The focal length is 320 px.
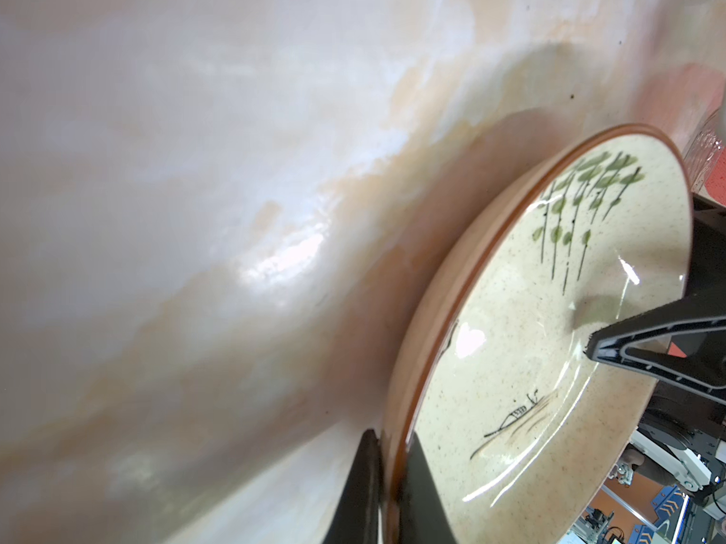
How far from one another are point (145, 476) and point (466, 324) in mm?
95

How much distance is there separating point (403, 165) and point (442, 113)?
0.052ft

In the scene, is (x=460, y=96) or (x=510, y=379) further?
(x=510, y=379)

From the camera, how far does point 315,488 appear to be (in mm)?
111

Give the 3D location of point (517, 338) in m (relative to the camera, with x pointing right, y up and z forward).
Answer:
(0.069, -0.028, 0.137)

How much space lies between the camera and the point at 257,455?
8.6cm

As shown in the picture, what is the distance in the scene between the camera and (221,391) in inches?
2.77

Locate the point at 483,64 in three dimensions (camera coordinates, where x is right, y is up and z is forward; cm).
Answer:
(3.0, 4.9, 7.6)

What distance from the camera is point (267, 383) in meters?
0.078

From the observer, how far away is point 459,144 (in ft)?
0.271

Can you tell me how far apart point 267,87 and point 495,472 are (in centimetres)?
17.8

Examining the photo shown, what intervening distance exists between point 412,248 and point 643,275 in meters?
0.154

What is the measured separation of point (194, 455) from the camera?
7.3 cm

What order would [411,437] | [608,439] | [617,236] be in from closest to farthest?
[411,437]
[617,236]
[608,439]

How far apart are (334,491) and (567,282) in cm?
12.9

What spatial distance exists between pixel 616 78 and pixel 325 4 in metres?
0.144

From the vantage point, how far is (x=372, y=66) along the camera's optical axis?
59mm

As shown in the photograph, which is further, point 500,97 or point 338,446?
point 338,446

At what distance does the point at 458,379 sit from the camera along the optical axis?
120 mm

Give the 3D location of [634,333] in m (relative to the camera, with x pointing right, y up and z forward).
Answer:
(0.121, -0.026, 0.132)

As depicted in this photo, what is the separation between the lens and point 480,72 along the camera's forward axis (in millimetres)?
76

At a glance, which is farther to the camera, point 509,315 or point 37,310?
point 509,315

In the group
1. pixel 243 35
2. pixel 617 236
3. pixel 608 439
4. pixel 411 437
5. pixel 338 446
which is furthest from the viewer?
pixel 608 439
